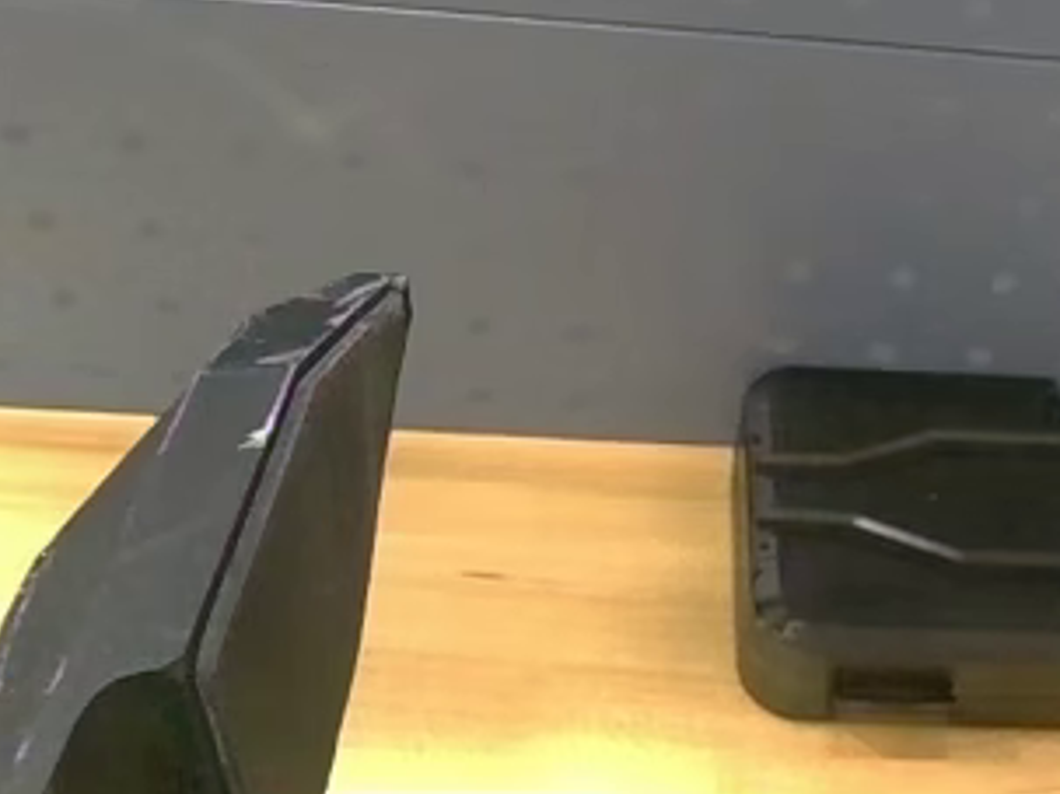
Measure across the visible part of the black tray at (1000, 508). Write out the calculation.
True span ≈ 8.5 cm
Opposite edges: (995, 720), (1004, 374)
Apparent span = sqrt((1004 - 995)^2 + (720 - 374)^2) = 346 px
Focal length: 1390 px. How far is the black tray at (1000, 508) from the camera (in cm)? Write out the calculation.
Distance = focal length * true span / apparent span = 1390 * 8.5 / 346 = 34.1 cm
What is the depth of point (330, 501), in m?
0.102
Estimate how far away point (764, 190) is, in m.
0.306
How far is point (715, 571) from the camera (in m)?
0.333
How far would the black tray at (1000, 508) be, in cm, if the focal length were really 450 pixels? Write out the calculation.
Distance = focal length * true span / apparent span = 450 * 8.5 / 346 = 11.1 cm
